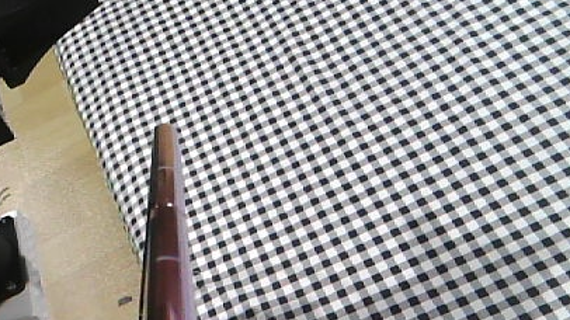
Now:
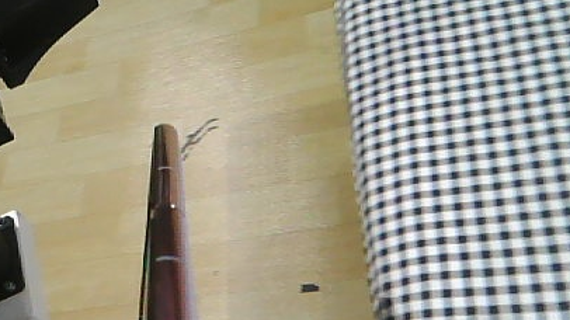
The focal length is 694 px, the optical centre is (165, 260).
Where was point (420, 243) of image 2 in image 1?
hidden
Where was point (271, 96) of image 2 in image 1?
[50, 154]
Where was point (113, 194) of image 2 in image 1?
out of view
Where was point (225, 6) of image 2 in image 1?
out of view
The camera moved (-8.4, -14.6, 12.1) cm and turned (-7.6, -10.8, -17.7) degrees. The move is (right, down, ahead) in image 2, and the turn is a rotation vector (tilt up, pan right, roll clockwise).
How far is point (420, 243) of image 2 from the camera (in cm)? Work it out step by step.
Match in image 1: hidden, so can't triangulate
Estimated depth ≈ 75.6 cm
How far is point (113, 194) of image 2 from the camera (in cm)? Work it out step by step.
Match in image 1: out of view, so can't triangulate
Estimated depth ≈ 166.7 cm
